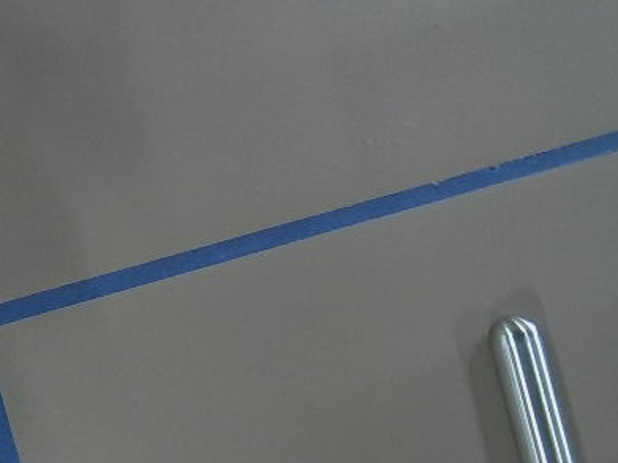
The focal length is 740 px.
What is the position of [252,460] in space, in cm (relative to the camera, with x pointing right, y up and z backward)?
(-2.7, -11.0, -34.3)

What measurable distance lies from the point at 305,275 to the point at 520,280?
11.1 cm

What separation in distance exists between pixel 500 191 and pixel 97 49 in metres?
0.21

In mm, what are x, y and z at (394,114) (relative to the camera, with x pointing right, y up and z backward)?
(42, 58, -380)

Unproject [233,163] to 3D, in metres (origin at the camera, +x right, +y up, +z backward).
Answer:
(-0.037, 0.033, -0.361)

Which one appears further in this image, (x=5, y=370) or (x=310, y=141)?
(x=310, y=141)

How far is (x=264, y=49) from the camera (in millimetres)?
371

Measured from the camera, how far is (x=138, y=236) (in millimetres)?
347

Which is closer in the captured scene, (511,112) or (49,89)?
(49,89)

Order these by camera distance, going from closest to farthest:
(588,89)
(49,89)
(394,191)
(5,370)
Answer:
(5,370)
(49,89)
(394,191)
(588,89)

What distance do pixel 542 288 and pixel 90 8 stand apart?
263 mm

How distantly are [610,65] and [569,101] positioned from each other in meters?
0.03

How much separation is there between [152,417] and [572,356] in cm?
21.4

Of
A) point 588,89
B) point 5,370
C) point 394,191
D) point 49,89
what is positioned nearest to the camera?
point 5,370

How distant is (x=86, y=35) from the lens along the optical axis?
355 millimetres

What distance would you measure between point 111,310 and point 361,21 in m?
0.19

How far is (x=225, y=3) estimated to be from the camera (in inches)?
14.59

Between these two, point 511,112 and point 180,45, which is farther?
point 511,112

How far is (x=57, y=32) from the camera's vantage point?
353 millimetres

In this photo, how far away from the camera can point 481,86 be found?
391mm

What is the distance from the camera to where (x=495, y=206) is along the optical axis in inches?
15.11

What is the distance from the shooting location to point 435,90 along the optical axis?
38.6 centimetres

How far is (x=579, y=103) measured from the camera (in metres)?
0.40
